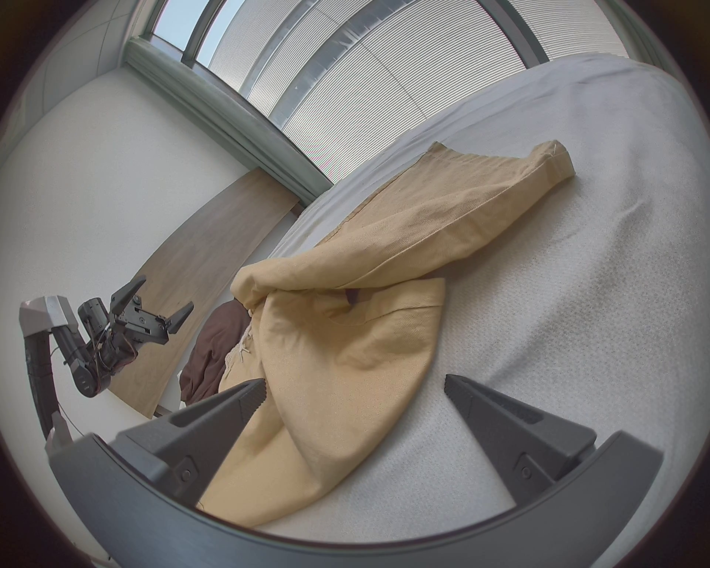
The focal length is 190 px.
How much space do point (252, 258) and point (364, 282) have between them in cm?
105.7

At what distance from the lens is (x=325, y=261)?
0.364 feet

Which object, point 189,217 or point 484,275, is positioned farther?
point 189,217

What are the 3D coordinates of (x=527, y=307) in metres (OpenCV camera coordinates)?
(0.072, 0.010, 0.062)

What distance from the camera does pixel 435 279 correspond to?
0.308 ft

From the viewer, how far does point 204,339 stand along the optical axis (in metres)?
0.394

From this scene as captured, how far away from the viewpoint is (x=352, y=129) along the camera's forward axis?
0.929 meters

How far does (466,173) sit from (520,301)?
150 millimetres

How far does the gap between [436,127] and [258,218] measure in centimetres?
102.7

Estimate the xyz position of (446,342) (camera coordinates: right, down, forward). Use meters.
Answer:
(0.043, 0.028, 0.083)

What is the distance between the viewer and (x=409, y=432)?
67 millimetres

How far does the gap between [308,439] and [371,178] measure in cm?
50.0

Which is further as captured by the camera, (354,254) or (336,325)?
(336,325)

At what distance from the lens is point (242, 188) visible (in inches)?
40.04

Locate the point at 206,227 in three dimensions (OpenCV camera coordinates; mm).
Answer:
(-777, -297, 831)

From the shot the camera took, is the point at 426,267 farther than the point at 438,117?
No

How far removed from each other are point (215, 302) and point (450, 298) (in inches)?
39.25

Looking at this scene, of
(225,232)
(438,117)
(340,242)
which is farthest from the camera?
(225,232)

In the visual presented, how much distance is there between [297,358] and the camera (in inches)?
4.46

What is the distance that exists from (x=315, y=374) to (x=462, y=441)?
0.082m

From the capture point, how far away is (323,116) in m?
0.900

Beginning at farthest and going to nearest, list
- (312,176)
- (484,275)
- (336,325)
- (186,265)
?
(312,176) → (186,265) → (336,325) → (484,275)

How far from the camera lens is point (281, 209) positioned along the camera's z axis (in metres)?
1.160
